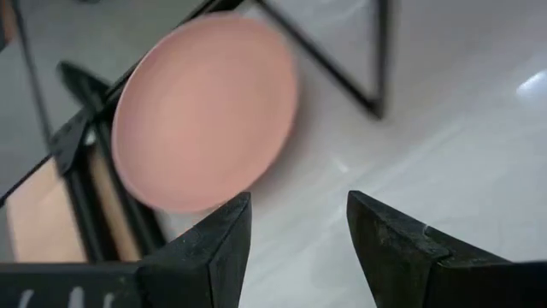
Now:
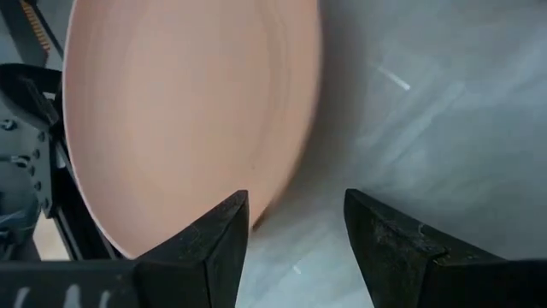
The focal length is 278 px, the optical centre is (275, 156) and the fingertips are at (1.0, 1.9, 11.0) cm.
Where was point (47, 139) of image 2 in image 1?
[84, 122]
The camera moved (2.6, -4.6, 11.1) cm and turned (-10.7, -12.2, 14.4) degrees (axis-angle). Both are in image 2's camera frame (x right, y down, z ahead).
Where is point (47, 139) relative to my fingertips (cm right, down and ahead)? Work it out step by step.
In image 1: (84, 122)
Lens distortion: small
With the camera's turn undone = (84, 122) rotated by (10.7, 12.2, -14.4) degrees = (149, 113)
Disparity in x = 149 - 47 = 102 px
Pixels from centre = 149 - 275 = -126 px
Depth = (focal length * move right - pixels from centre * move ahead) / disparity = (278 * 2.6 - (-126) * 11.1) / 102 = (722.8 - (-1398.6)) / 102 = 2121.4 / 102 = 20.8 cm
Right of the camera: about -17.4 cm
Down from the camera: about -1.3 cm
Offset = (right, down, depth) - fingertips = (-17.4, -1.3, 20.8) - (1.0, 1.9, 11.0) = (-18.4, -3.2, 9.8) cm
Between the fingers? no
